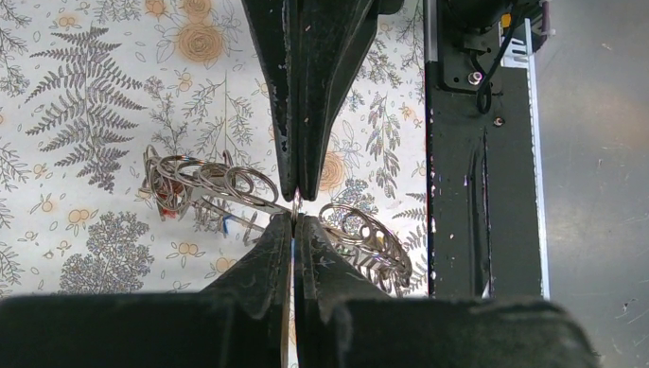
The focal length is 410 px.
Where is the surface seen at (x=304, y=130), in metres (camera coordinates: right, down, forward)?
(-0.006, -0.017, 0.125)

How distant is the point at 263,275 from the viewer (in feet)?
0.284

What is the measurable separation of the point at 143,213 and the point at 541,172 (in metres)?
0.407

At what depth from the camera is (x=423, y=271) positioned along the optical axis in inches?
15.82

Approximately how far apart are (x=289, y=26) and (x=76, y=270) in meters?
0.318

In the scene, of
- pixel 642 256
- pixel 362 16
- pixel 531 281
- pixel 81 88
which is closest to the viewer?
pixel 362 16

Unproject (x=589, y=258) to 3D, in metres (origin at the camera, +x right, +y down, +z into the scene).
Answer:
(0.281, 0.079, 0.445)

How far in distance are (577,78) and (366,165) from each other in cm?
28.4

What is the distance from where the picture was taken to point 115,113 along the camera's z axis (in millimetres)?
358

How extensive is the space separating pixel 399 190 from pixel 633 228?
0.276 metres

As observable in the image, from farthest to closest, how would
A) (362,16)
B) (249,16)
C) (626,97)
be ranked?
(626,97), (362,16), (249,16)

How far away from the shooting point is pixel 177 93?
0.373 meters

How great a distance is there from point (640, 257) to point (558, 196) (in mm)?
117

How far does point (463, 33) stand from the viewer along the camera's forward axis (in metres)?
0.441

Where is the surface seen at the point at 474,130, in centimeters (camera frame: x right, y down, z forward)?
(15.9, -5.8, 43.8)

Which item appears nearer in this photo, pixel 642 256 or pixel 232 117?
pixel 232 117

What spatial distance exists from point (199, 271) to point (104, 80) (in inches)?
7.68

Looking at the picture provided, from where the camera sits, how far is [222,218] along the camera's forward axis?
1.196 ft

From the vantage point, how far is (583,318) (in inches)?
16.99

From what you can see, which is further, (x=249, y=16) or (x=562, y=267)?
(x=562, y=267)

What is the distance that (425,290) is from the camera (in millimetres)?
403

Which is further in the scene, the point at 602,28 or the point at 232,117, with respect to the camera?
the point at 602,28

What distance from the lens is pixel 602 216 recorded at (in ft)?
1.501
